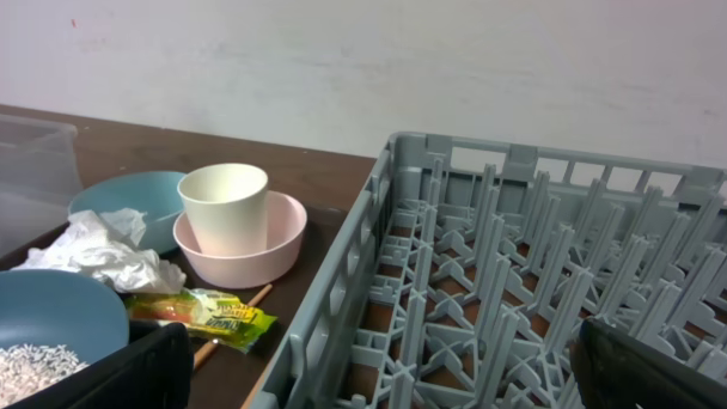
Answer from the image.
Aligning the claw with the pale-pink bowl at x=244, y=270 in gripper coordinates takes 0.111 m left and 0.108 m down.
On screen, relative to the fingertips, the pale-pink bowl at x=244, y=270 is higher.
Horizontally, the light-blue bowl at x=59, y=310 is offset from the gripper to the left.
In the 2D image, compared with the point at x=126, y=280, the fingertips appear lower.
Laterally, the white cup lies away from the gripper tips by 0.142 m left.
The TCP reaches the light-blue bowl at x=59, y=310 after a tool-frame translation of 0.235 m left, 0.112 m down and 0.156 m forward.
